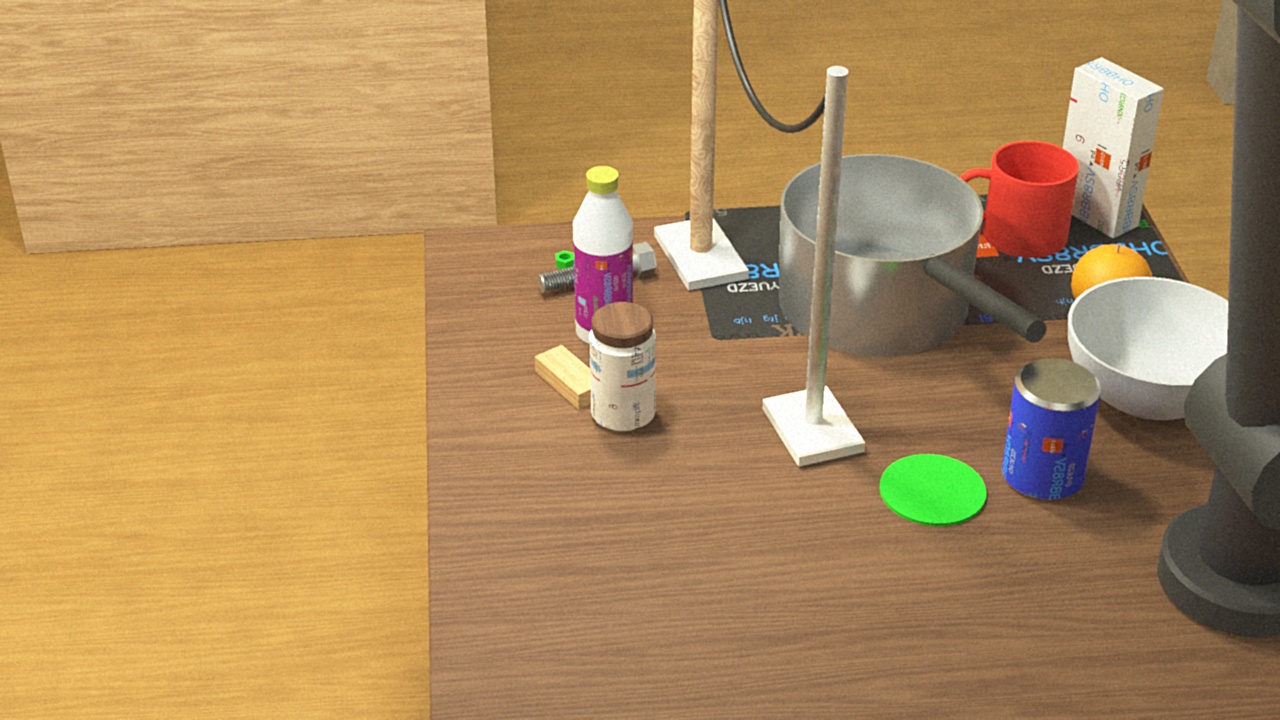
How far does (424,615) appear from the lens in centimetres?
249.6

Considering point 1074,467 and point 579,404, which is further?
point 579,404

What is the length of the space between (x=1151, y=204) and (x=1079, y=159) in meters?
1.335

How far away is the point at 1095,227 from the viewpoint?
2.058 meters

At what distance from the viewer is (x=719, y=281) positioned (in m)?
1.969

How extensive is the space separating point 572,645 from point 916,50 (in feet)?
8.008

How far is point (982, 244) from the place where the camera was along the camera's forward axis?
2.034 meters

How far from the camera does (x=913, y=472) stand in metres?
1.726

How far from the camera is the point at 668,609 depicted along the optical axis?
5.219 ft

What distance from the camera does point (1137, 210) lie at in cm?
204.5

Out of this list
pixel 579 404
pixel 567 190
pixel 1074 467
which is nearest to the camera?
pixel 1074 467

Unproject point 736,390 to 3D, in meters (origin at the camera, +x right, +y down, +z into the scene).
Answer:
(0.093, 0.029, 1.831)

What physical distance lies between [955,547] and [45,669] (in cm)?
130.8

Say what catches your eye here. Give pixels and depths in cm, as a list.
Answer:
- coaster [932,490]: 170.6 cm
- bottle [601,249]: 181.9 cm

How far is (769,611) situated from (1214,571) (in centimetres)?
37.1

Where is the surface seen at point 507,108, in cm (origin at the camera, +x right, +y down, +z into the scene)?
(-25.0, -47.5, 357.8)

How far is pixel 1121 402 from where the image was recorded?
69.06 inches

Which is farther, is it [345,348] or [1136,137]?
[345,348]
